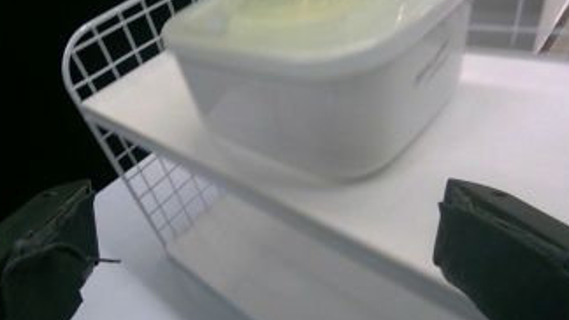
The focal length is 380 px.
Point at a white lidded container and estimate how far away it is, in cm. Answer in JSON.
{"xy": [327, 76], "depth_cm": 12.8}
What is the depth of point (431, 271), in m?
0.12
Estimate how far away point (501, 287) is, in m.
0.07
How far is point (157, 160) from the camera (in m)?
0.58
